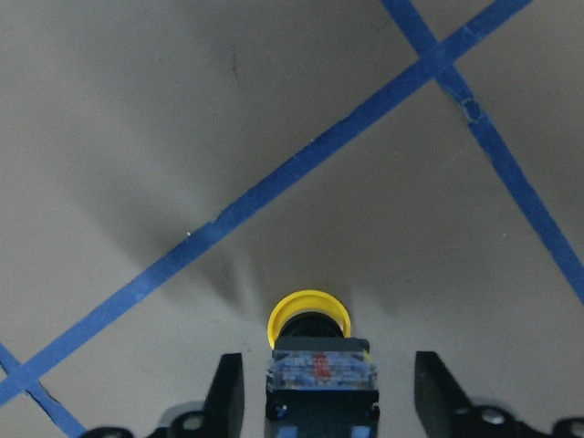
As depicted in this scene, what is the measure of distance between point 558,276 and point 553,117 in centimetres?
7.6

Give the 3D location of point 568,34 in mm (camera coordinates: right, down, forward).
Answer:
(119, -81, 183)

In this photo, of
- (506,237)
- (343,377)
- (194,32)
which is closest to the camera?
(343,377)

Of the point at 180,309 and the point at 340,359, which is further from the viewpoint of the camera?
the point at 180,309

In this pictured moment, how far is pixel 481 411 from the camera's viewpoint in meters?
0.107

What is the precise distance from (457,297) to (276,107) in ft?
0.405

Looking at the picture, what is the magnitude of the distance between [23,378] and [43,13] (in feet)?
0.546

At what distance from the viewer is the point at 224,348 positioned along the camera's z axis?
8.03 inches

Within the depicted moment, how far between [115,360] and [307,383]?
116 mm

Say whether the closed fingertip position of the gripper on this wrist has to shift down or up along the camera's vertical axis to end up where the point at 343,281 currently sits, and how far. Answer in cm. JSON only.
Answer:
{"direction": "up", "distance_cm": 2.9}

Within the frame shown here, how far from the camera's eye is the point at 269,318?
19.9 cm

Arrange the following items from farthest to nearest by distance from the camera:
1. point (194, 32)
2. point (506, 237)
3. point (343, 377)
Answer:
point (506, 237) > point (194, 32) > point (343, 377)

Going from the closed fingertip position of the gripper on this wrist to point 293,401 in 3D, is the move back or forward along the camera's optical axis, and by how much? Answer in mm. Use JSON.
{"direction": "back", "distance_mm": 31}

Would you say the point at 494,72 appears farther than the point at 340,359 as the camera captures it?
Yes

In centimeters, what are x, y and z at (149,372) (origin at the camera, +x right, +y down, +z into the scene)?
(-7.0, 7.4, 20.5)

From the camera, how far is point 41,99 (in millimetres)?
180

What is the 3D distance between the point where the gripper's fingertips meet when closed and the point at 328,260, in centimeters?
5.4

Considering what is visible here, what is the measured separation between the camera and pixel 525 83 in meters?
0.186

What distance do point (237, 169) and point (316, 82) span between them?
0.051 metres

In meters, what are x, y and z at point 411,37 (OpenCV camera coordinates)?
(0.050, -0.078, 0.181)

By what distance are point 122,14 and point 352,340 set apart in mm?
161

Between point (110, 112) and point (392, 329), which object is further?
point (392, 329)

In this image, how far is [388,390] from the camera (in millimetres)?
211

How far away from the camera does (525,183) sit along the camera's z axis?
194 millimetres

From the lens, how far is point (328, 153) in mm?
189

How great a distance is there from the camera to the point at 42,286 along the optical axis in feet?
0.640

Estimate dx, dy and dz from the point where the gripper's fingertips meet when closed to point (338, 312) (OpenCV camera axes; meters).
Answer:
(0.008, -0.015, 0.038)
